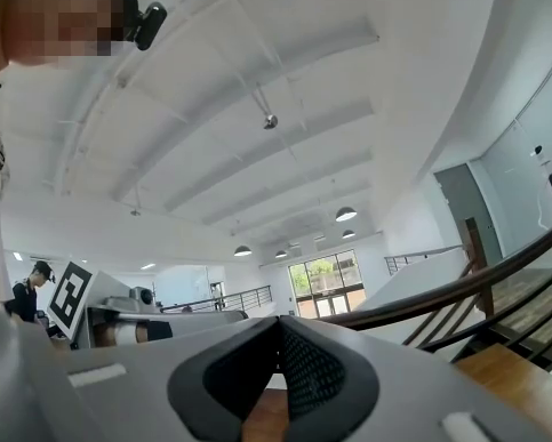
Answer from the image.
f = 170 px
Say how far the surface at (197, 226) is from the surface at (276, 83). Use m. My estimate is 5.355 m.
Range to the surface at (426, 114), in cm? Somewhere near 162.1 cm.
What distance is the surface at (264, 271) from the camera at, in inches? That's 294.0 in.
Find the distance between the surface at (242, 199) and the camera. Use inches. 223.2 in or so.
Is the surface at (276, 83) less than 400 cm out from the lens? Yes.
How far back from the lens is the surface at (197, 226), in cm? The surface at (197, 226) sits about 620.4 cm away.
